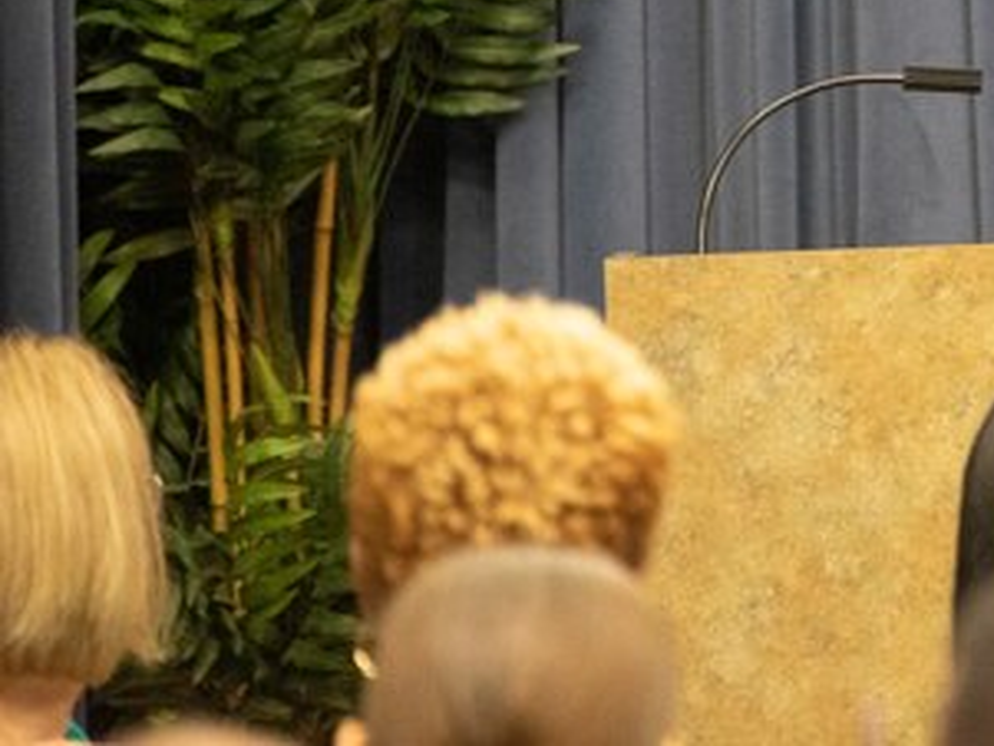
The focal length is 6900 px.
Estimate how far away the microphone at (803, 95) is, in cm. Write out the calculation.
Opposite edges: (694, 237), (981, 71)
Actual size across the view ~ 40.5 cm
Apparent size = sqrt((981 - 694)**2 + (237 - 71)**2) = 332 px
Depth = focal length * actual size / apparent size = 6900 * 40.5 / 332 = 841.7 cm
